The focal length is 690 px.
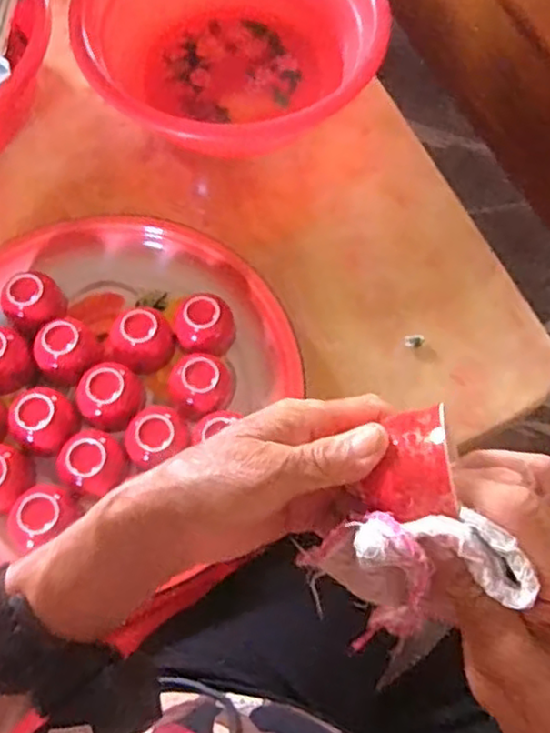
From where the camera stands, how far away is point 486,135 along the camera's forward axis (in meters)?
1.334

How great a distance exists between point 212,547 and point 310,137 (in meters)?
0.536

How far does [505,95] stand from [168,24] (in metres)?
0.752

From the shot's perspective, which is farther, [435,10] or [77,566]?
[435,10]

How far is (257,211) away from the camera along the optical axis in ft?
2.312

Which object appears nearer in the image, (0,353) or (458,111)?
(0,353)

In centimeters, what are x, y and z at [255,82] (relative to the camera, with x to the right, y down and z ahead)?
(-2.2, -30.8, 73.7)

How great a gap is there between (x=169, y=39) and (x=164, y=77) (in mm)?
51

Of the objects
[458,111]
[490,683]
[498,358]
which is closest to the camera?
[490,683]

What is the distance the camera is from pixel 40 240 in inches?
25.18

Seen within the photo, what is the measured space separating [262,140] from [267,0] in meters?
0.217

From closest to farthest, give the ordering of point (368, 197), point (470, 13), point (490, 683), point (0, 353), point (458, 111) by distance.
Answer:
point (490, 683)
point (0, 353)
point (368, 197)
point (470, 13)
point (458, 111)

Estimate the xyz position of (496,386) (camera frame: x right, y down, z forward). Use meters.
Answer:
(0.202, 0.018, 0.632)

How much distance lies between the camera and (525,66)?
118.2 cm

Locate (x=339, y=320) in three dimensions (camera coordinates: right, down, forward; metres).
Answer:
(0.062, -0.044, 0.660)

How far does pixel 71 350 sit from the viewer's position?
0.592 meters

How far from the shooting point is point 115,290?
649mm

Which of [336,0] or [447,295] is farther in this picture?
[336,0]

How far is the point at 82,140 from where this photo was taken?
72.9 centimetres

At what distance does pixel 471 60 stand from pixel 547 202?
0.318m

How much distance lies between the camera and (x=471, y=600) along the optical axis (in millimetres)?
273

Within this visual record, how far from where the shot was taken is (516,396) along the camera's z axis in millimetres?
628

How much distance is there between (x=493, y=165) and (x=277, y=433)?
3.936 feet
